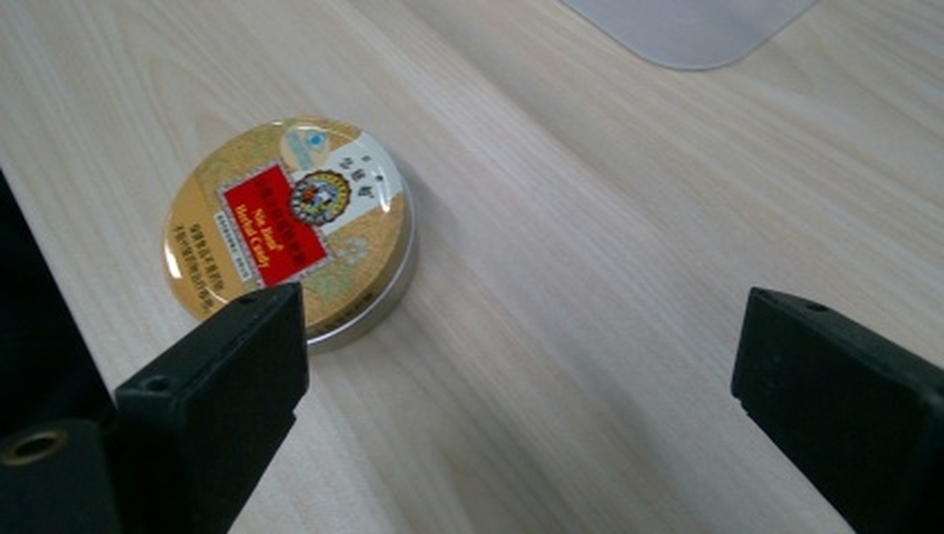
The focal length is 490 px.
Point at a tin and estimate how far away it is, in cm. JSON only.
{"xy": [290, 230], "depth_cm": 13.4}
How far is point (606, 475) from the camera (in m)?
0.12
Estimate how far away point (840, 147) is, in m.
0.16
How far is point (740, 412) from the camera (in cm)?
12.8
